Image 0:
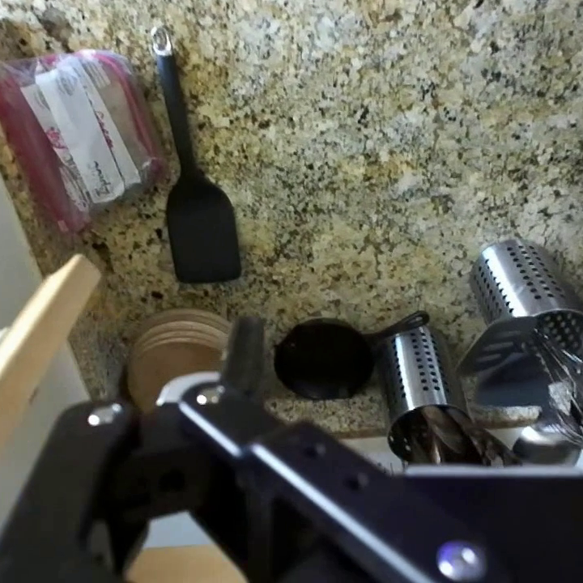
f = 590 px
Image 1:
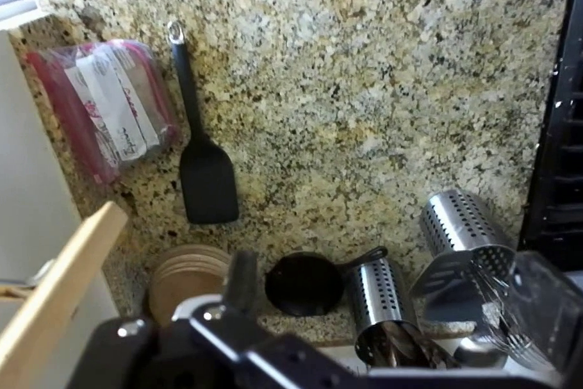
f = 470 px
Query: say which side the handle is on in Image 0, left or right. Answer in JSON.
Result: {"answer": "left"}
